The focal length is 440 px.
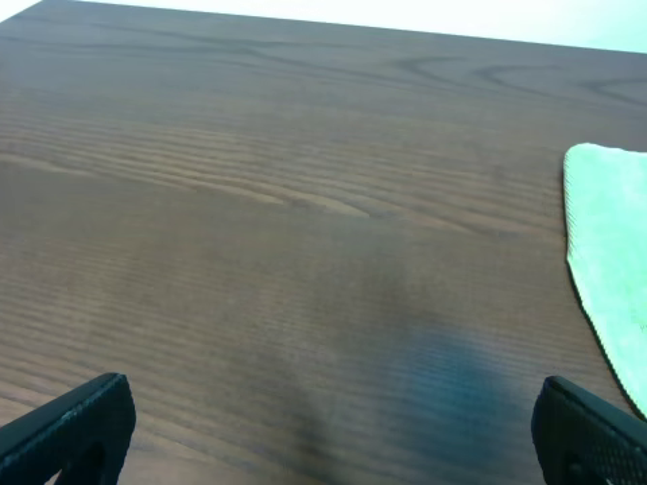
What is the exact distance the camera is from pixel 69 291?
272 mm

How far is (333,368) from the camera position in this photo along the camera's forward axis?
0.778 ft

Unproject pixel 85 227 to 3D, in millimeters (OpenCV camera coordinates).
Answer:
(-168, -11, 311)

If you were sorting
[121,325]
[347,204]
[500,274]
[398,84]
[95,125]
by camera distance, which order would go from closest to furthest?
[121,325] < [500,274] < [347,204] < [95,125] < [398,84]

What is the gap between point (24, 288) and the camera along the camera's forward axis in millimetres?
273

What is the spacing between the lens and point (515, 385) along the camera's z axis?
0.230m

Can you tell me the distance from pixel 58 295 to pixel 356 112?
0.287 m

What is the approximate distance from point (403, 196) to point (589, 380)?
0.560ft

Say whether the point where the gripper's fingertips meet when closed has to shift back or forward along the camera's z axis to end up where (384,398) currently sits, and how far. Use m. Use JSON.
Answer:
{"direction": "forward", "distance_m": 0.131}

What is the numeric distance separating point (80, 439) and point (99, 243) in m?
0.251

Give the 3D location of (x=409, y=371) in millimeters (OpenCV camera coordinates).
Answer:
(46, 70, 236)

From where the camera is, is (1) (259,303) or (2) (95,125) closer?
(1) (259,303)

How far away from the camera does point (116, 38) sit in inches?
20.79

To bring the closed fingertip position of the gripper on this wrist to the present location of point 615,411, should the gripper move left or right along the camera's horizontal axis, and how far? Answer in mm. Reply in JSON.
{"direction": "right", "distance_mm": 51}

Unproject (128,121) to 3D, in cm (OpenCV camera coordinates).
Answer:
(-17.9, -11.1, 40.3)

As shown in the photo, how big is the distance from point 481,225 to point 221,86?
0.295 metres

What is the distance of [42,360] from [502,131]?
0.389 meters

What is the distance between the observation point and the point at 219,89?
17.41 inches

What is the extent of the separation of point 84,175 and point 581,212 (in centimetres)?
38.5

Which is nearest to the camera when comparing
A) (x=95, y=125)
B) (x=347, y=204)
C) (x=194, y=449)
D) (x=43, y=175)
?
(x=194, y=449)

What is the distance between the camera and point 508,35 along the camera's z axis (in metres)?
0.545

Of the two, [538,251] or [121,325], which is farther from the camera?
[538,251]

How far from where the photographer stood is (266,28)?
0.545m

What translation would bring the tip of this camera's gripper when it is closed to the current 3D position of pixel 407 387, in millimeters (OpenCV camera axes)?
(44, 43, 135)

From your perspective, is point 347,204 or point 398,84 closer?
point 347,204

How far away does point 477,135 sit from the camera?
15.31 inches

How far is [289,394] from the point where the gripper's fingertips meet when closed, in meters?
0.141
